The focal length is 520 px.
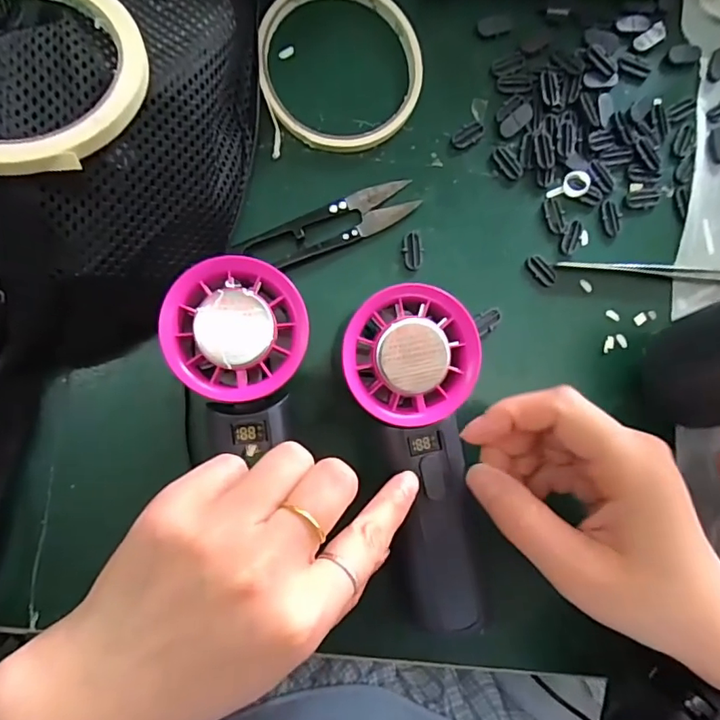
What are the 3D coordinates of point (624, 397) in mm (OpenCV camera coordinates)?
(142, 21, 278)

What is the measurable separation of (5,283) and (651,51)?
1.133ft

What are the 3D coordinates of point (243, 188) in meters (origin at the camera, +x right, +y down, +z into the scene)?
(-0.057, -0.083, 0.258)

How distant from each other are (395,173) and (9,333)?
0.641 ft

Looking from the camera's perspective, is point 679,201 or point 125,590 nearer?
point 125,590

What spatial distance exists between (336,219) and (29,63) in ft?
0.448

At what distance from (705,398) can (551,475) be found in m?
0.097

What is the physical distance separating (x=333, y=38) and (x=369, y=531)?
0.251 metres

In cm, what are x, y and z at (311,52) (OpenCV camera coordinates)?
(-2.5, -16.0, 27.9)

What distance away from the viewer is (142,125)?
212 mm

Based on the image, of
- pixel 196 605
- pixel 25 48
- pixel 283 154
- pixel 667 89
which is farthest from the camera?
pixel 667 89

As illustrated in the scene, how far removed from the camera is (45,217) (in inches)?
7.83

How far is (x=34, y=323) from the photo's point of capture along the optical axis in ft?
0.722

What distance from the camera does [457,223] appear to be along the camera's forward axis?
27.7 centimetres

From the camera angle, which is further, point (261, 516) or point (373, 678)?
point (373, 678)

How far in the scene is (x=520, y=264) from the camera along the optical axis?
0.279 meters

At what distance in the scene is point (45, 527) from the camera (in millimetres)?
240

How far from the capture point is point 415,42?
0.911ft

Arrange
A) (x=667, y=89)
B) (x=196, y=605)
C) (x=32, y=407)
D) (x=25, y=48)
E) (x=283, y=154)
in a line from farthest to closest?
(x=667, y=89), (x=283, y=154), (x=32, y=407), (x=25, y=48), (x=196, y=605)

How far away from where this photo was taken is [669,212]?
28.9 centimetres

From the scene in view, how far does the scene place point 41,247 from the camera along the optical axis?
0.667ft

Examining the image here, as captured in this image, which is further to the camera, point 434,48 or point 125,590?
point 434,48

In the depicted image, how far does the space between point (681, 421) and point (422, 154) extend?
0.639ft
